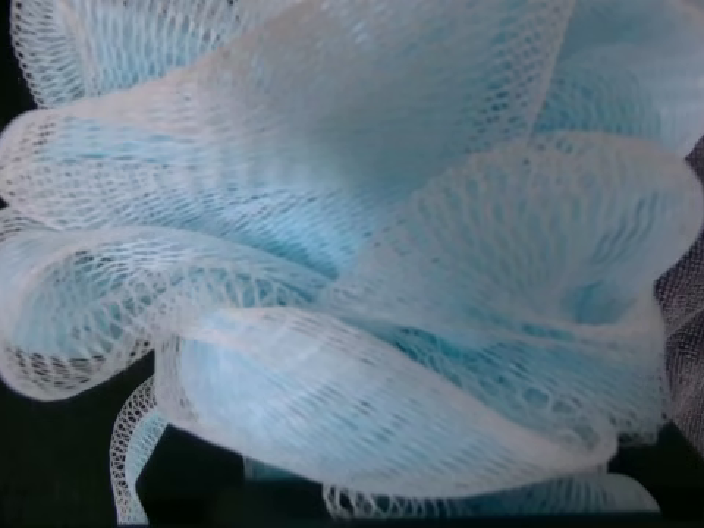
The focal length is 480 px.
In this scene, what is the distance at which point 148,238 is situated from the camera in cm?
7.3

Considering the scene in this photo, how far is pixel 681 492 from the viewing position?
0.224ft

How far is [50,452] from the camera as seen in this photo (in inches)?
5.12

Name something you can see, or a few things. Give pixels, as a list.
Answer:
- sponge (358, 264)

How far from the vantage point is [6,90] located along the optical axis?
0.331ft

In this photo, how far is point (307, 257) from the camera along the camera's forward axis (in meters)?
0.075

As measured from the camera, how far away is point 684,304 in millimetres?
130

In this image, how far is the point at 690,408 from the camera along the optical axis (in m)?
0.143

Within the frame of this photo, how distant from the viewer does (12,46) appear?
0.098m
